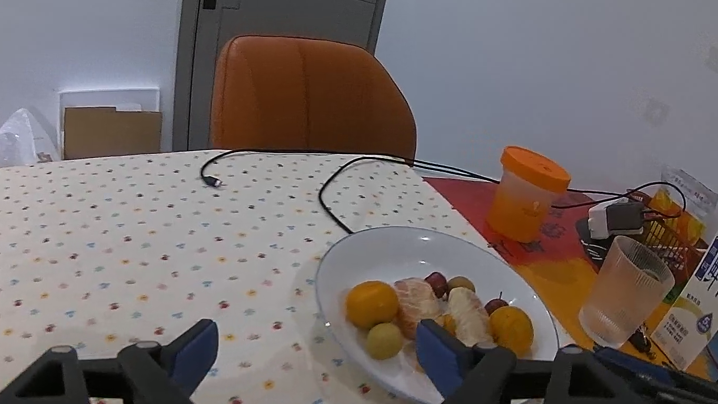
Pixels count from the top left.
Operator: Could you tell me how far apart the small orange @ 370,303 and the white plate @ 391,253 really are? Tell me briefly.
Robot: The straight-line distance between the small orange @ 370,303 and the white plate @ 391,253 is 8.6 cm.
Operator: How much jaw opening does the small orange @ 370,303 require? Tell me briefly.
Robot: The width of the small orange @ 370,303 is 3.9 cm.
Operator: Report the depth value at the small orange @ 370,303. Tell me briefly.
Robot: In this image, the depth of the small orange @ 370,303 is roughly 28.4 cm.
